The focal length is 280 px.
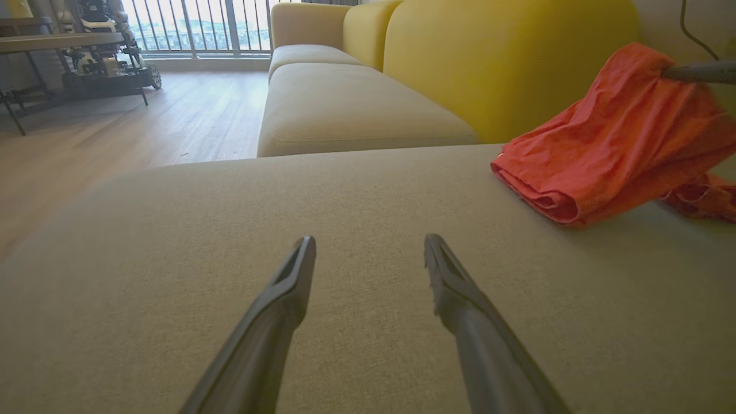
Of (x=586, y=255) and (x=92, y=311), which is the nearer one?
(x=92, y=311)

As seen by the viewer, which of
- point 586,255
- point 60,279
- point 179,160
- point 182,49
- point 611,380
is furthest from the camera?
point 182,49

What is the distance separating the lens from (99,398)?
155 mm

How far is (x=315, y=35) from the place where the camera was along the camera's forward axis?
2449mm

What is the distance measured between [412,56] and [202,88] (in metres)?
2.109

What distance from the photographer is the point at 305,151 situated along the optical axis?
2.071 ft

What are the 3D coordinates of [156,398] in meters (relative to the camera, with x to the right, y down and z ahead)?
(-0.125, 0.106, 0.158)

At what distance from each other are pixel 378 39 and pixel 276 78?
28.40 inches

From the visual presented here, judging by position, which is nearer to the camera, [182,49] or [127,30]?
[127,30]

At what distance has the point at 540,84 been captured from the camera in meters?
0.650

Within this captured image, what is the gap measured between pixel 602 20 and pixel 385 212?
0.709 meters

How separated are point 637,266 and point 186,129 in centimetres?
196.0

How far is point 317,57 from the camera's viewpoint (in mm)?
1687

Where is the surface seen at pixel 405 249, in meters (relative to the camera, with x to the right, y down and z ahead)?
(0.035, 0.029, 0.264)

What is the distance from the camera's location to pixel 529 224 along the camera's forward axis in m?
0.309

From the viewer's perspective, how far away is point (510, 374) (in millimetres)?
57

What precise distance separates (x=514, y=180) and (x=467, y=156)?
0.425ft

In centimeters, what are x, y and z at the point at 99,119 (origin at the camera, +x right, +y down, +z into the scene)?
(-169.2, -62.2, 168.6)

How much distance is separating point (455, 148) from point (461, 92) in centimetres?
46.4

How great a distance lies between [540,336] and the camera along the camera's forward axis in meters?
0.206

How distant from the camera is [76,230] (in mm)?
280

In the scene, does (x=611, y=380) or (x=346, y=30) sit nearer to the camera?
(x=611, y=380)

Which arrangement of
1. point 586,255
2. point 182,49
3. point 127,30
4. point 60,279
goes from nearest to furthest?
point 60,279, point 586,255, point 127,30, point 182,49
